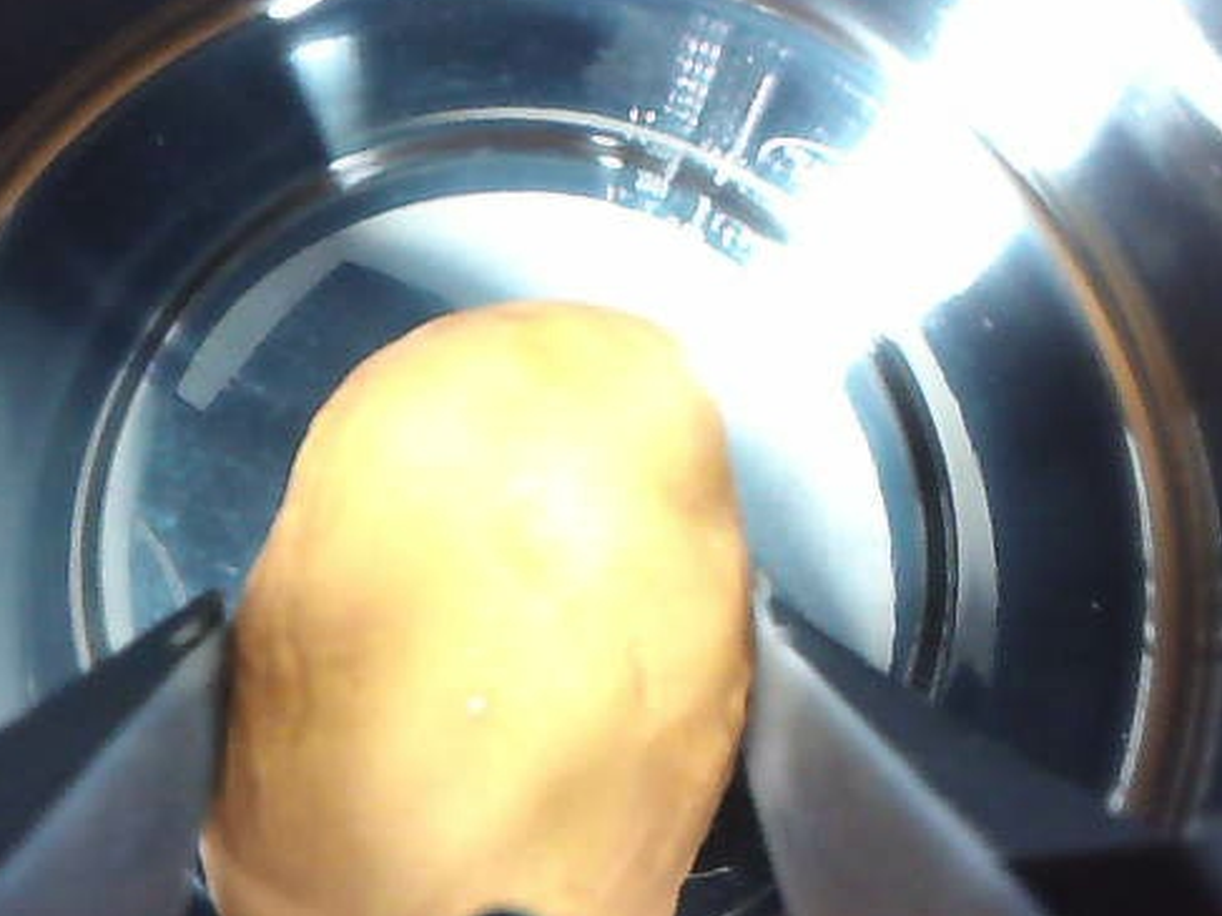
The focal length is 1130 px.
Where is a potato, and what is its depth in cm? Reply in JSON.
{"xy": [483, 633], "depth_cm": 10.7}
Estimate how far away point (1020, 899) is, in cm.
8.0
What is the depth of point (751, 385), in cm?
18.0
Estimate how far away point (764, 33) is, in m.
0.160
